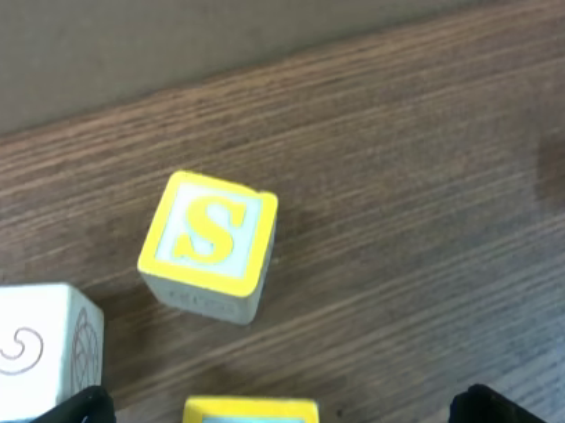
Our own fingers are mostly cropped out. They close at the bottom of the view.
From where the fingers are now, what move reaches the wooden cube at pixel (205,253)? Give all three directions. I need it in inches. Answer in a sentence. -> It needs 0.8 in to the left, 0.8 in up and 1.2 in forward.
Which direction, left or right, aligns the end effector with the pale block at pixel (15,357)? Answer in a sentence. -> It's left for the pale block at pixel (15,357).
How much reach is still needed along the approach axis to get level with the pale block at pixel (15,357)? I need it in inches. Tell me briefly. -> Roughly 0.4 in ahead of the tips.
